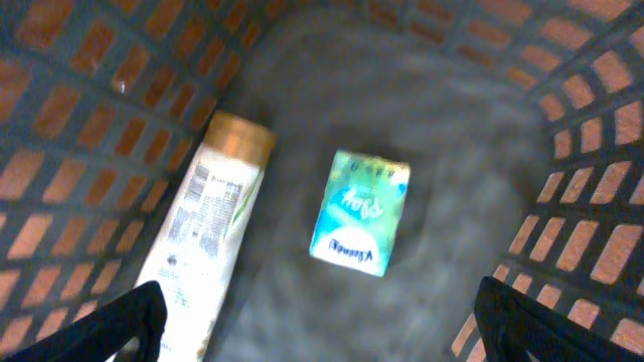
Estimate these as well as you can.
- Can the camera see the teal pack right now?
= Yes.
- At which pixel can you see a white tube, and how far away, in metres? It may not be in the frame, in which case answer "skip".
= (206, 221), 0.227 m
